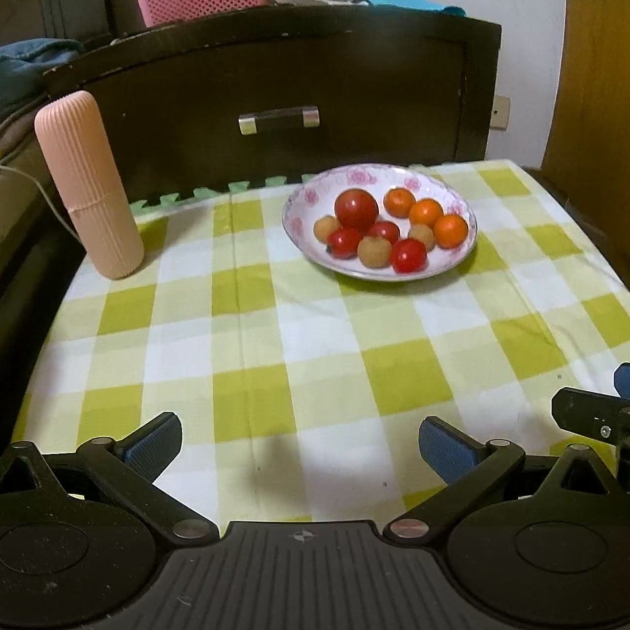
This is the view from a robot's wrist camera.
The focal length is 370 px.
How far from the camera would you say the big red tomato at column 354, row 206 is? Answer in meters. 0.326 m.
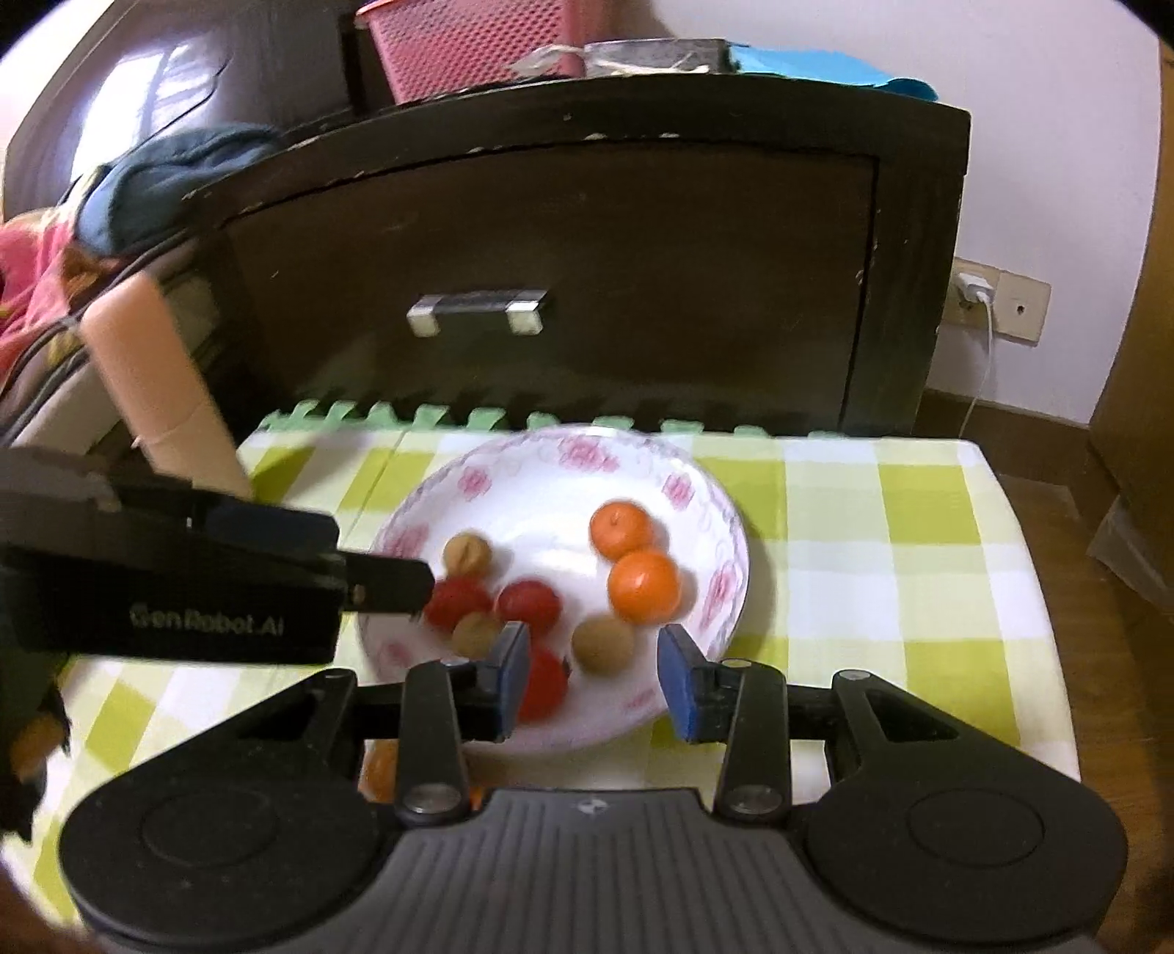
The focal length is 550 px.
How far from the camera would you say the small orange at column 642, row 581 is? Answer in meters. 0.231 m.
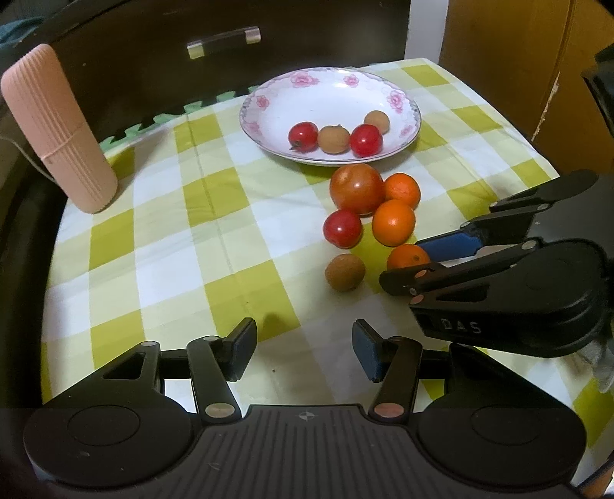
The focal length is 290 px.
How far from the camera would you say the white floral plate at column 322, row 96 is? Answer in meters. 0.308 m.
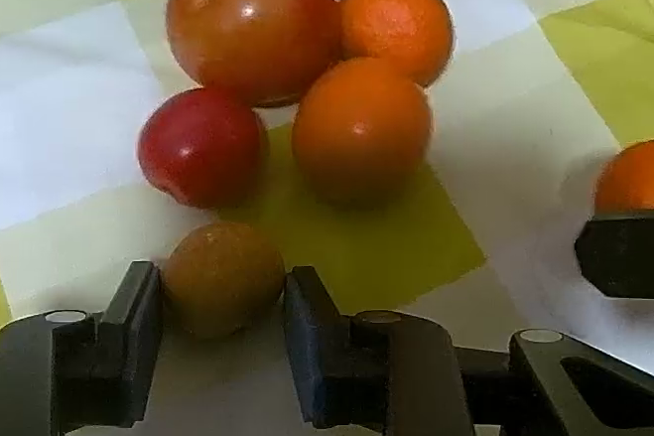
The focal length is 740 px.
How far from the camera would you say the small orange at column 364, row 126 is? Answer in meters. 0.169 m.
